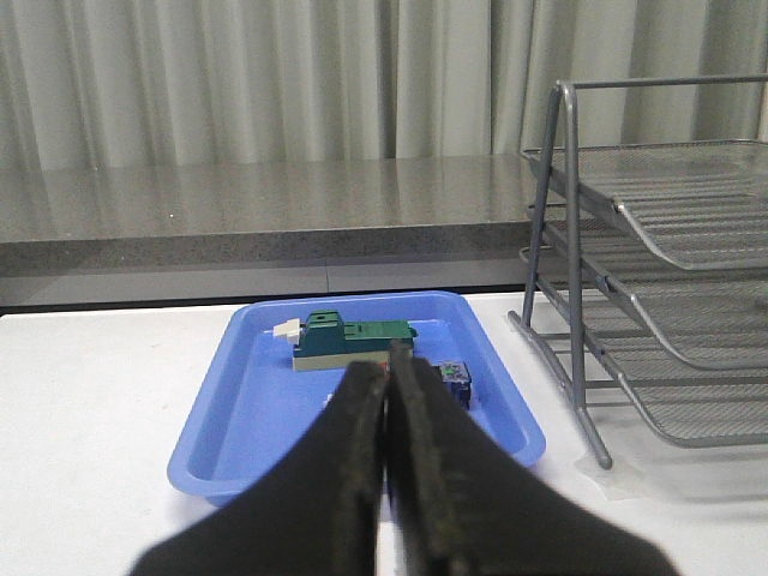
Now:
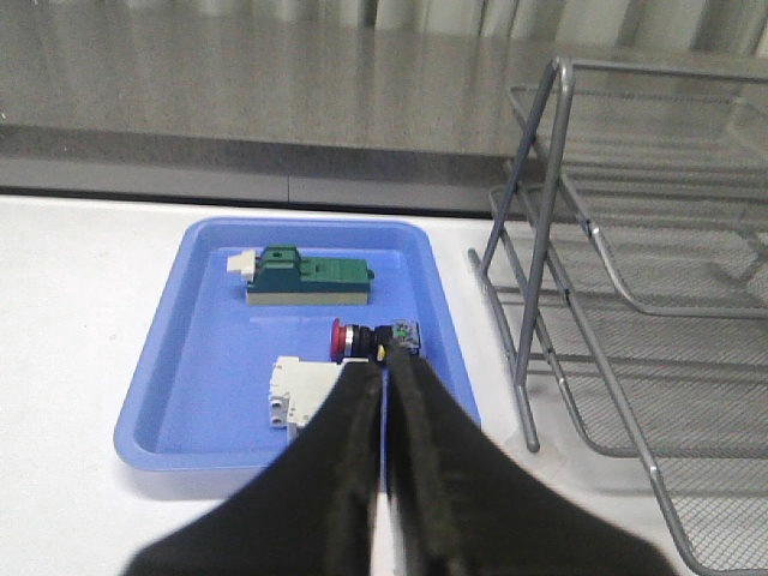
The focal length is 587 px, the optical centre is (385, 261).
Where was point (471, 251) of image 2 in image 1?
[510, 313]
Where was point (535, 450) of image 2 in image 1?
[608, 467]
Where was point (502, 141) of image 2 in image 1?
[525, 213]
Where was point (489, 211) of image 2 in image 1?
[523, 282]
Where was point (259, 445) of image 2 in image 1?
hidden
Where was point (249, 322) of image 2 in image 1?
[297, 384]
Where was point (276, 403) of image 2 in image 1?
hidden
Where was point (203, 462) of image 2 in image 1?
hidden
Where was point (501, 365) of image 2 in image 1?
[560, 401]
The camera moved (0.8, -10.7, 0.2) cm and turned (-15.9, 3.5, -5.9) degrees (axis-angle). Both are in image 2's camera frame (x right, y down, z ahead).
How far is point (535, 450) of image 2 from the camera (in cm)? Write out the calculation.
In image 1: (608, 467)
Lens distortion: small
Without the rotation = (608, 467) rotated by (15.9, -3.5, 5.9) degrees = (544, 312)
Disparity in y = 312 - 450 = -138 px
Pixels from centre = 312 - 261 = 51 px
Depth = (focal length * move down - pixels from centre * move ahead) / disparity = (587 * (-10.7) - 51 * 0.2) / (-138) = (-6280.9 - 10.2) / (-138) = -6291.1 / (-138) = 45.6 cm
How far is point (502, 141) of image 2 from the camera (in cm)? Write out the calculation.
In image 1: (525, 213)
Lens distortion: small
Without the rotation = (525, 213) rotated by (15.9, -3.5, 5.9) degrees = (508, 57)
Disparity in y = 57 - 141 = -84 px
Pixels from centre = 57 - 261 = -204 px
Depth = (focal length * move down - pixels from centre * move ahead) / disparity = (587 * (-10.7) - (-204) * 0.2) / (-84) = (-6280.9 - (-40.8)) / (-84) = -6240.1 / (-84) = 74.3 cm
